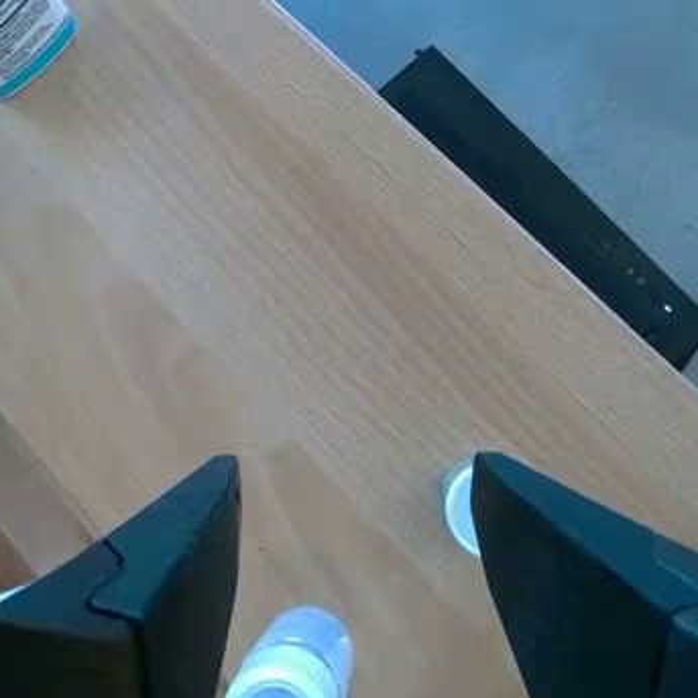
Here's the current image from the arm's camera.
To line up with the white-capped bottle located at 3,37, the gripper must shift left.
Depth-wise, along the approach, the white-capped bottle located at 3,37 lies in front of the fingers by 19 cm.
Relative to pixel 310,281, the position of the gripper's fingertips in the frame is lower.
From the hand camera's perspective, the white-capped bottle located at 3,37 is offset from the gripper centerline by 9 cm up.
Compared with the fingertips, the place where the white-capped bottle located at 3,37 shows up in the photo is higher.
